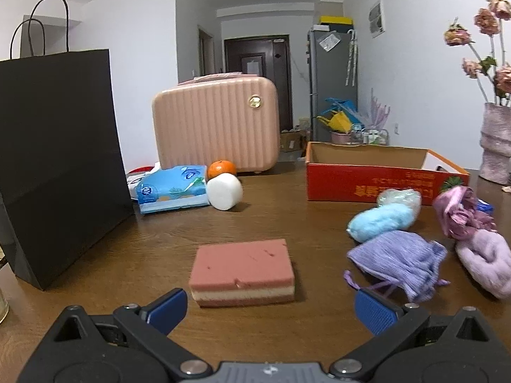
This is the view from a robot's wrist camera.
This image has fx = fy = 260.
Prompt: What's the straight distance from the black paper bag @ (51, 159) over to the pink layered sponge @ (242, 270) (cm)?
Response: Approximately 31 cm.

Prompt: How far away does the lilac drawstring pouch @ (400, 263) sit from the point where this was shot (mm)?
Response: The lilac drawstring pouch @ (400, 263) sits about 219 mm away.

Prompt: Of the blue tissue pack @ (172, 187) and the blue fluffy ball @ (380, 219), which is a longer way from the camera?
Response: The blue tissue pack is further.

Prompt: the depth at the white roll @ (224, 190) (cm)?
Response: Looks like 43 cm.

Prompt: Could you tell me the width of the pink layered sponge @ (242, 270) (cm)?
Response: It measures about 10 cm.

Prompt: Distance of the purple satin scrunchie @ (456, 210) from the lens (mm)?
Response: The depth is 259 mm.

